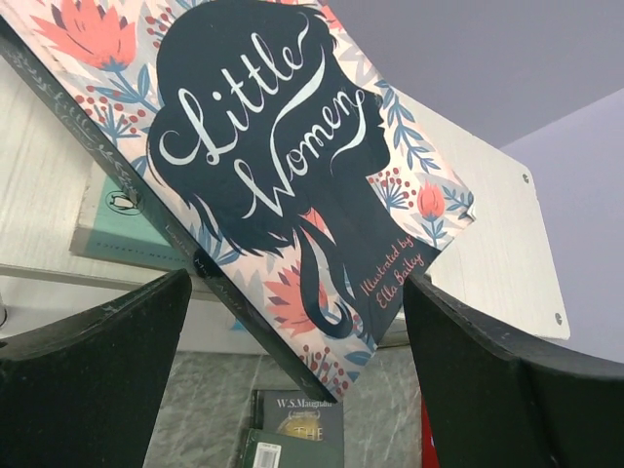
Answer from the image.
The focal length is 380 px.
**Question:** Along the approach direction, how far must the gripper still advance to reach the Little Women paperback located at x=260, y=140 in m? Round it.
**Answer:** about 0.05 meters

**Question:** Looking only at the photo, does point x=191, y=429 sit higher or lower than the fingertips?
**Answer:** lower

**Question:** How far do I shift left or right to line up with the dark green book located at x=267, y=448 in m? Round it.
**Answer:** left by 0.05 meters

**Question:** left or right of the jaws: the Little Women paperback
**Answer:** left

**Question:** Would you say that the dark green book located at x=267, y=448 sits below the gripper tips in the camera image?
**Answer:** yes

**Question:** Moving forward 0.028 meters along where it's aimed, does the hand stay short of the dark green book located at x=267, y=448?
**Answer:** no

